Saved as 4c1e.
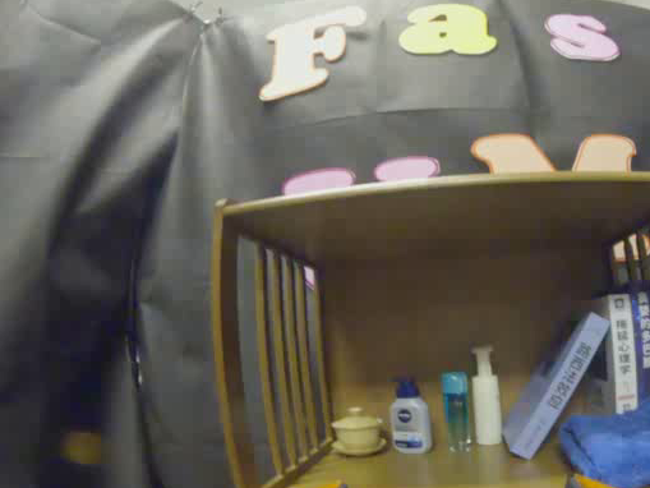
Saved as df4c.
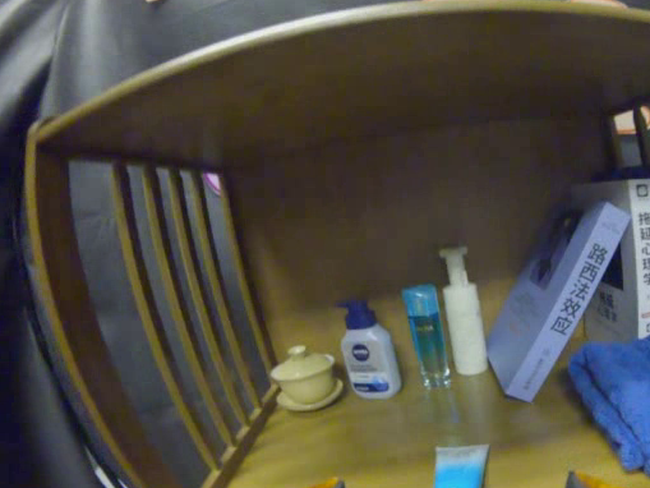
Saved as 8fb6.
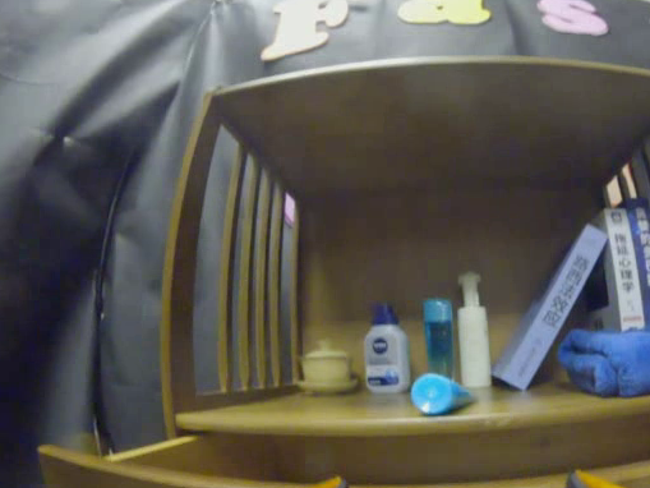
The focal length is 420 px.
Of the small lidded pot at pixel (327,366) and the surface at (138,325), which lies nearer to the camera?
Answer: The small lidded pot at pixel (327,366).
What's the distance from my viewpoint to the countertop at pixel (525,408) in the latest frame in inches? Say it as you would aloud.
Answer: Ten inches.
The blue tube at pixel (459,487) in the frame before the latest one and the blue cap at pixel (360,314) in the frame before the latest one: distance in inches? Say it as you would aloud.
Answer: Eleven inches.
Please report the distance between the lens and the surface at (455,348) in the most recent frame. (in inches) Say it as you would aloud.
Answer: Twenty-two inches.
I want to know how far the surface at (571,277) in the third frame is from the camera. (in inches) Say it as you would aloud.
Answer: Sixteen inches.
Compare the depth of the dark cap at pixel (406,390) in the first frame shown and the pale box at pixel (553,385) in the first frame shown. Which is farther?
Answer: The dark cap.
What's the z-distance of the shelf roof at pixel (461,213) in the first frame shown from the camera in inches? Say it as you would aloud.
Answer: Nineteen inches.
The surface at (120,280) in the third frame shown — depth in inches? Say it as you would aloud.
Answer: Twenty-eight inches.
